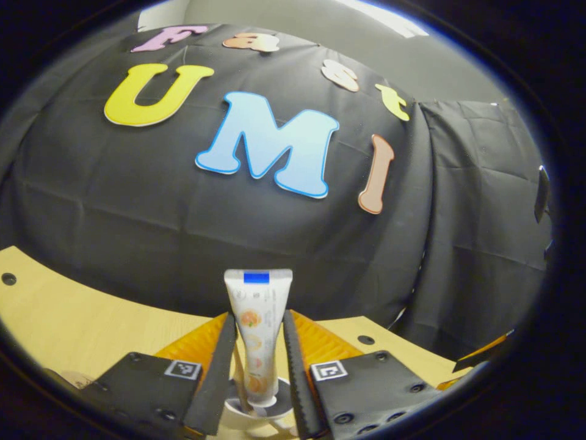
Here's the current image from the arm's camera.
toothpaste pixel: (257, 330)
point (179, 185) camera depth: 46.5 cm
